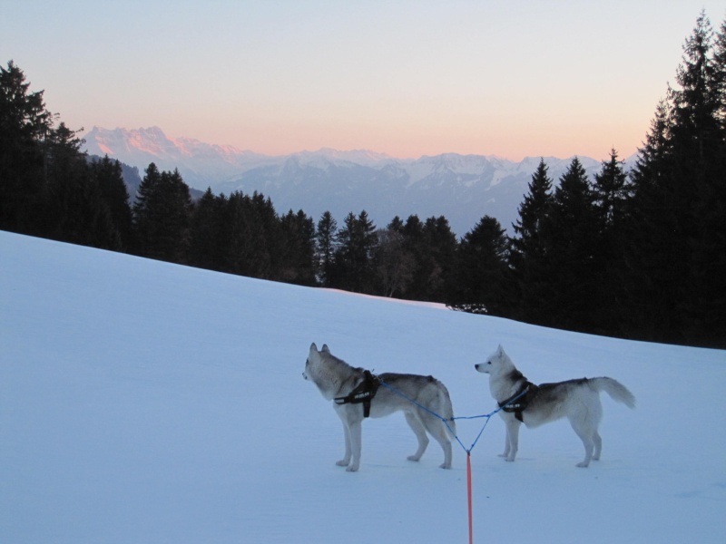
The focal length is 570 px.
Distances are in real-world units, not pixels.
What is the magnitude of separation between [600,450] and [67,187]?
204ft

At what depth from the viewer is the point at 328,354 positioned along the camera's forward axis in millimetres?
7410

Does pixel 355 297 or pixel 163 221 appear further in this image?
pixel 163 221

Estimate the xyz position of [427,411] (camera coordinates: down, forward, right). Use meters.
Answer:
(1.70, 6.96, 0.79)

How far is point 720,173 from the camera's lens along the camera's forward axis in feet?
96.9

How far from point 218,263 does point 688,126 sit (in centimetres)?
5377

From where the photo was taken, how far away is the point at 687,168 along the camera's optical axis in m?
34.0

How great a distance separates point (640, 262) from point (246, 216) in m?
51.3

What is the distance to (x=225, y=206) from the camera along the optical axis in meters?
75.8

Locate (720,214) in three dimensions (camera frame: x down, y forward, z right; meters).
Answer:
(-2.92, 28.86, 18.10)

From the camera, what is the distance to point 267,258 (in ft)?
239

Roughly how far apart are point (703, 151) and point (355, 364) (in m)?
32.4

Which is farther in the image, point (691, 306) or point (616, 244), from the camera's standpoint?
point (616, 244)

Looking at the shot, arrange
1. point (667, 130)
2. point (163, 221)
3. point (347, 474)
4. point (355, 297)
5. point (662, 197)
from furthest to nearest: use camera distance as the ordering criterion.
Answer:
point (163, 221) → point (667, 130) → point (662, 197) → point (355, 297) → point (347, 474)

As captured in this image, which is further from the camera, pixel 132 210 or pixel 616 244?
pixel 132 210

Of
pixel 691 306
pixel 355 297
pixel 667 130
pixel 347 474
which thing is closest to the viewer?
pixel 347 474

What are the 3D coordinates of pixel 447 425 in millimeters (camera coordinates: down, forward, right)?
(1893, 7008, 1044)

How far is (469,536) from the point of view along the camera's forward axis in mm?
4891

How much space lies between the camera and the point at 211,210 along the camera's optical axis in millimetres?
77688

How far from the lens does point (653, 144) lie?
145ft

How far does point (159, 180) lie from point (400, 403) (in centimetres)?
7577

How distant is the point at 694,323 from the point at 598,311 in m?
10.1

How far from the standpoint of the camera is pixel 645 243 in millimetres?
34219
